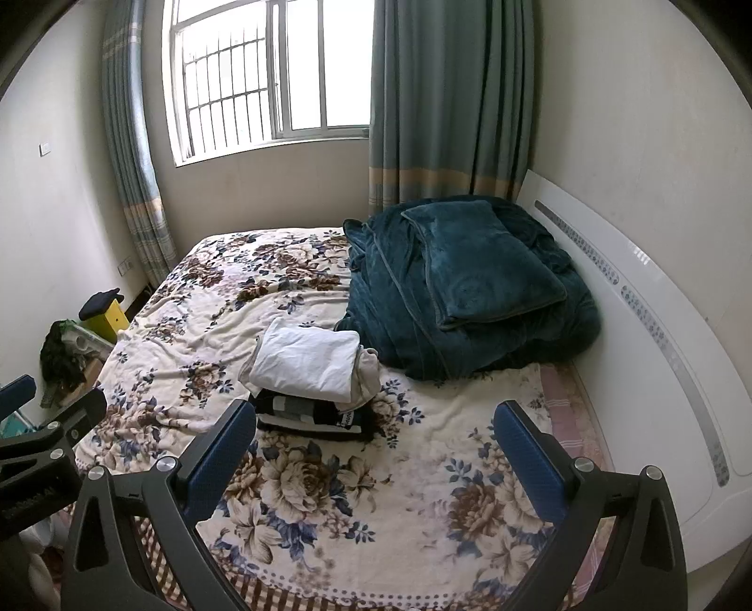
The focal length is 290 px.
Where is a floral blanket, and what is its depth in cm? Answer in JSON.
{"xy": [421, 516], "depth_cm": 53.6}
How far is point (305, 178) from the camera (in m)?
1.595
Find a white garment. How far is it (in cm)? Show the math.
Pixel: (299, 361)
Edges: (254, 352), (378, 376)
Span in pixels = sqrt((378 - 254)^2 + (376 - 352)^2) = 126 px
Real span: about 29.6 cm
Distance from the camera = focal length * real span / span in pixels = 290 * 29.6 / 126 = 68.1 cm
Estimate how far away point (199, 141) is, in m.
1.523
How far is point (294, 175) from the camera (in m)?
1.577
